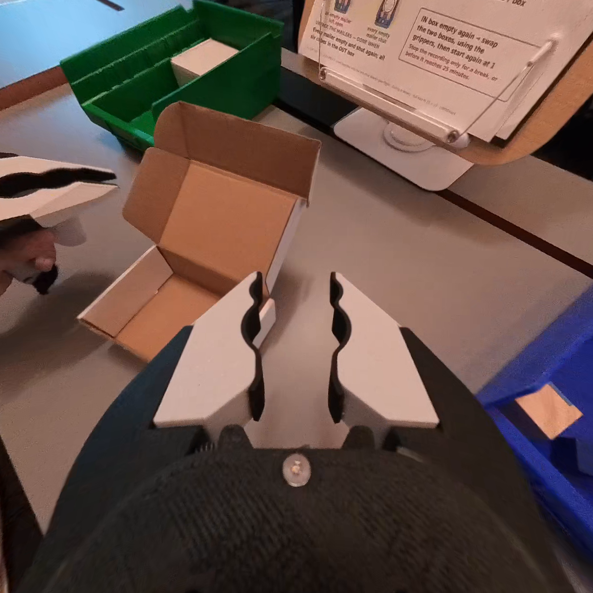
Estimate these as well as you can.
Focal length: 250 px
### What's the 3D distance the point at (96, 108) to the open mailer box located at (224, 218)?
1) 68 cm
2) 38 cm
2) 38 cm

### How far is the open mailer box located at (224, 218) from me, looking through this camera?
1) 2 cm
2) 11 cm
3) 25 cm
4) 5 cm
3) 25 cm

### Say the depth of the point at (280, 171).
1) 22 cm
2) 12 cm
1) 22 cm

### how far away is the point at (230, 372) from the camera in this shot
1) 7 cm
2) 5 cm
1) 7 cm

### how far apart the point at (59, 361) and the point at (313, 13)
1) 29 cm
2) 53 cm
2) 53 cm

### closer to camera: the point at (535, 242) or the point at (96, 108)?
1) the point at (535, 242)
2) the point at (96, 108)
1) the point at (535, 242)

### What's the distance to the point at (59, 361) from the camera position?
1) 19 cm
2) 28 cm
2) 28 cm

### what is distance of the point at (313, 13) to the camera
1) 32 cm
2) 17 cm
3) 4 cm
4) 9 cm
1) 32 cm

